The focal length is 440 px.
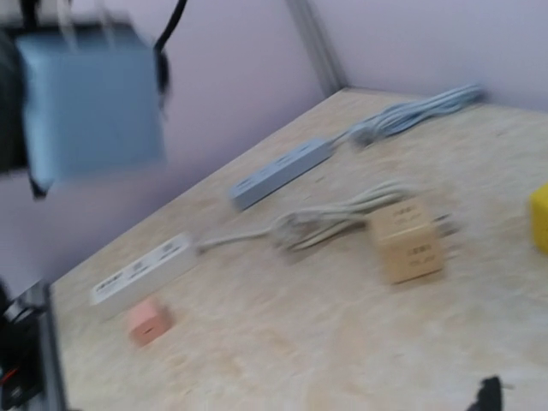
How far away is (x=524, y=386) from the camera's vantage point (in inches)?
10.71

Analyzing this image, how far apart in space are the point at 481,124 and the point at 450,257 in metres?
0.265

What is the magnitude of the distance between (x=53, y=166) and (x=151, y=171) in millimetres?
718

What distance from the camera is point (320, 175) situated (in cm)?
64.6

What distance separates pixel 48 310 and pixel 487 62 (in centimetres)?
78.1

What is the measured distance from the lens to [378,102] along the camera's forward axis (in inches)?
30.87

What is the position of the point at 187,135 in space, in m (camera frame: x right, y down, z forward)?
(-0.159, -0.136, 0.835)

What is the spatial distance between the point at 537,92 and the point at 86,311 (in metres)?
0.719

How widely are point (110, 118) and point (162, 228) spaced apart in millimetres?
616

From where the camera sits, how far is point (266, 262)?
0.526 m

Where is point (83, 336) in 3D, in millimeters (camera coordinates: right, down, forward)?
(-253, 177, 554)

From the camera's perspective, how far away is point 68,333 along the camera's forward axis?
22.64 inches

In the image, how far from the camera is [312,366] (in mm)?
371

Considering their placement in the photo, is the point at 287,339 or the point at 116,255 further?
the point at 116,255

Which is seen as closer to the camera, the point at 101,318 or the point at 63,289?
the point at 101,318

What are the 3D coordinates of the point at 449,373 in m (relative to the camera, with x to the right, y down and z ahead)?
(0.138, 0.129, 0.308)

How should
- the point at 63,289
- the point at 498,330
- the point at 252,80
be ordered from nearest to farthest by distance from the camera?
the point at 498,330
the point at 63,289
the point at 252,80

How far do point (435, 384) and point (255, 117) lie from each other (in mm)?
690

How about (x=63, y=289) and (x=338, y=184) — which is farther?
(x=63, y=289)

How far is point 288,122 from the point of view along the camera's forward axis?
0.940m

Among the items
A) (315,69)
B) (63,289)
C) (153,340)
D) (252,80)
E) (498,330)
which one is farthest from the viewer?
(315,69)

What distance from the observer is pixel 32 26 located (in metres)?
0.180

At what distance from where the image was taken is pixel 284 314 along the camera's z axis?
1.441 feet
